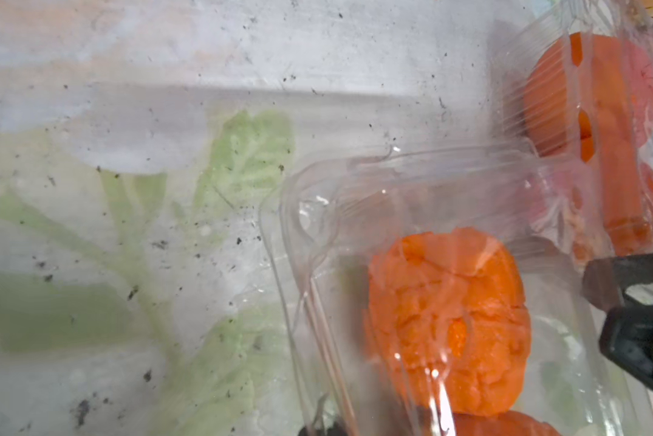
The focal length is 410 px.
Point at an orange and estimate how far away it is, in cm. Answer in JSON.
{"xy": [447, 300], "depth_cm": 14.4}
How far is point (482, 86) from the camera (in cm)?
24.7
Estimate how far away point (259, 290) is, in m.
0.138
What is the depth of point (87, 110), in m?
0.117
